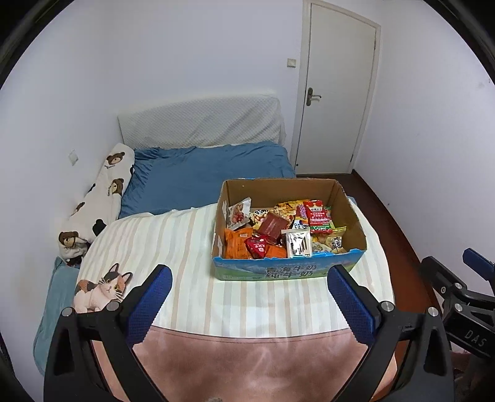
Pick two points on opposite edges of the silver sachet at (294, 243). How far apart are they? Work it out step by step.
Real size: about 6.0 cm
Opposite edges: (285, 244), (311, 242)
Apparent size = sqrt((311 - 285)^2 + (244 - 242)^2) = 26 px
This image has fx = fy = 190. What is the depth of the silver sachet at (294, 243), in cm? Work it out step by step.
Depth = focal length * real size / apparent size = 190 * 6.0 / 26 = 43.8 cm
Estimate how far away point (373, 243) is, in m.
0.42
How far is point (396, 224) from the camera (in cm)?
142.2
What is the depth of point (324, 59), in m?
1.12
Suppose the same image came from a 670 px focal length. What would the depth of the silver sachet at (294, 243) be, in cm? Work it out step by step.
Depth = focal length * real size / apparent size = 670 * 6.0 / 26 = 154.6 cm
